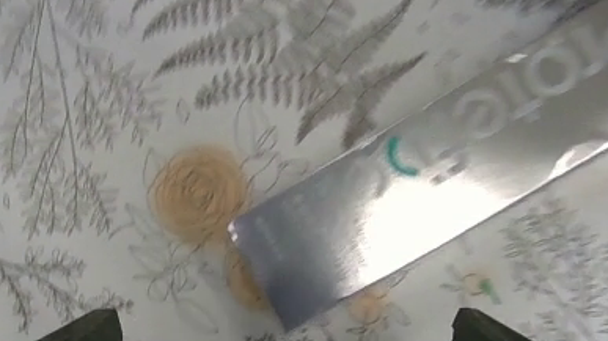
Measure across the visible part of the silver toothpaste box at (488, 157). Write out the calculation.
True size ≈ 4.1 cm
Edge pixels: (451, 92), (513, 201)
Size in the image = √((513 − 451)² + (201 − 92)²) = 125 px
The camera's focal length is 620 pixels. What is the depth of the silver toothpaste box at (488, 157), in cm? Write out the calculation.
Distance = focal length × true size / size in the image = 620 × 4.1 / 125 = 20.3 cm
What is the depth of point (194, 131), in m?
0.253
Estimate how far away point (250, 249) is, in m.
0.206
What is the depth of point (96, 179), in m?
0.256
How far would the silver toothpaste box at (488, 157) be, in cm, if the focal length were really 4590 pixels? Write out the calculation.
Distance = focal length × true size / size in the image = 4590 × 4.1 / 125 = 150.6 cm
